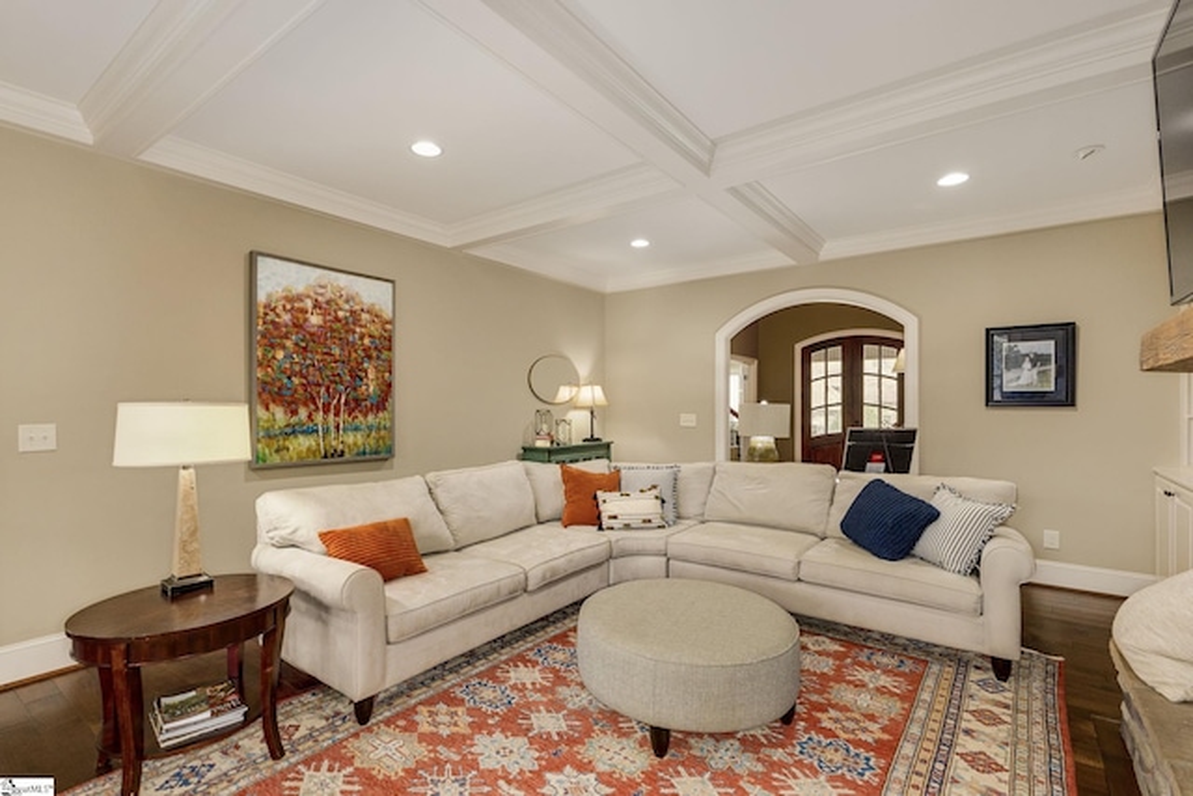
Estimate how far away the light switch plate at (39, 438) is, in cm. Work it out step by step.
Opposite edges: (17, 438), (57, 438)
Actual size ≈ 18.8 cm
Size in pixels = 57 - 17 = 40 px
Focal length ≈ 590 px
Depth = focal length × actual size / size in pixels = 590 × 18.8 / 40 = 277.3 cm
